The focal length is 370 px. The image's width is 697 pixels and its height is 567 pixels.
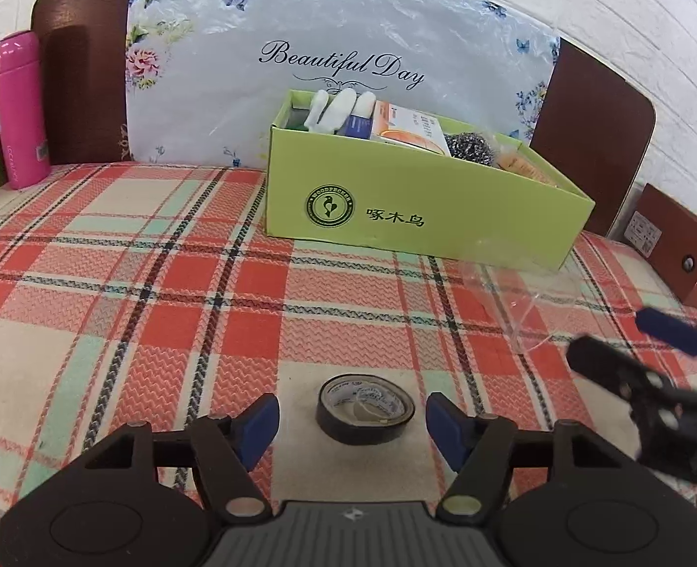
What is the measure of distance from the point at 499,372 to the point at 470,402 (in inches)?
1.47

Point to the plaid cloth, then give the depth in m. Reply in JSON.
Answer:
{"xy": [126, 292], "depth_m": 0.208}

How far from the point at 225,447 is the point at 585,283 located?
1.264ft

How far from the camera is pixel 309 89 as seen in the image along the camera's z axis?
35.3cm

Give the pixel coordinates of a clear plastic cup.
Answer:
[521, 302]

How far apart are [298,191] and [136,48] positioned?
27.7cm

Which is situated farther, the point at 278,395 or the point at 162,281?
the point at 162,281

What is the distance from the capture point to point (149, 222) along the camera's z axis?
0.27 meters

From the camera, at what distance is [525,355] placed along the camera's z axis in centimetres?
23.5

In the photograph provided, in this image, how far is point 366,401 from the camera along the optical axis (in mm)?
170

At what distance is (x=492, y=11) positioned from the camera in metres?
0.30

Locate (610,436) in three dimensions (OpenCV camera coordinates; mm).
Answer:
(182, 102, 189)

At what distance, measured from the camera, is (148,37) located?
0.28 meters

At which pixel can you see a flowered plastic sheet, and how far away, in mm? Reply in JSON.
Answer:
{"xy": [338, 40], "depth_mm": 320}

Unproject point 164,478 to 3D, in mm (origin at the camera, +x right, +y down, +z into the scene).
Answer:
(-80, 82, 127)

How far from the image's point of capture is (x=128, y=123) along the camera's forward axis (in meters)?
0.35

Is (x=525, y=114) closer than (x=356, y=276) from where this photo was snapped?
No

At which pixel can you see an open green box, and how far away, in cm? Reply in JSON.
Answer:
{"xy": [422, 213], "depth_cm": 27.4}

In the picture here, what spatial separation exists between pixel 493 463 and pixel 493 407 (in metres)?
0.14

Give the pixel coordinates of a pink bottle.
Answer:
(20,109)

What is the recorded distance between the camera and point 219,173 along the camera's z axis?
361 millimetres

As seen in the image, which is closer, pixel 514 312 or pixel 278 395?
pixel 278 395

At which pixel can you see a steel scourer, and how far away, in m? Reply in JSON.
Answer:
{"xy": [471, 147], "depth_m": 0.295}
